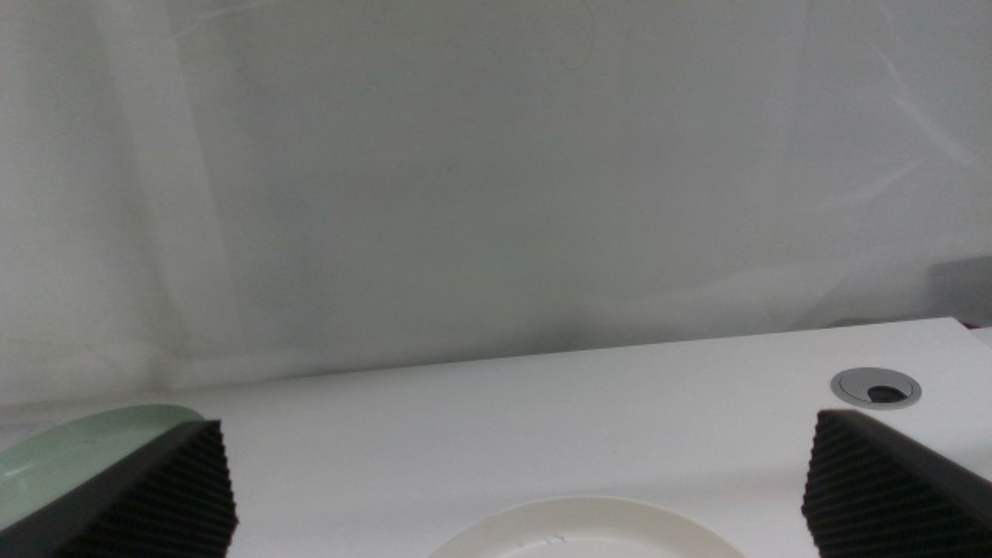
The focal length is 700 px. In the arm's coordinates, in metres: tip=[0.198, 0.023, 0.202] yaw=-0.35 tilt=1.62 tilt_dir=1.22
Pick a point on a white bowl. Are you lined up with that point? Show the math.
White bowl: pixel (582, 532)
Spot straight below the gripper: below the image
Error right in the image ≈ 0.018 m
Error up in the image ≈ 0.227 m
Image right, in the arm's axes = (cos(yaw), sin(yaw)) = (cos(-0.35), sin(-0.35)) = (0.939, -0.343)
Image up, in the arm's axes = (-sin(yaw), cos(yaw)) = (0.343, 0.939)
Move = error right × image right + error up × image up = 0.018 × (0.939, -0.343) + 0.227 × (0.343, 0.939) = (0.095, 0.207) m
New position = tip + move = (0.198, 0.023) + (0.095, 0.207) = (0.293, 0.230) m
Distance to move = √(0.095² + 0.207²) = 0.228 m
Lined up (within 0.02 m)? 0.228 ≥ 0.02, so no
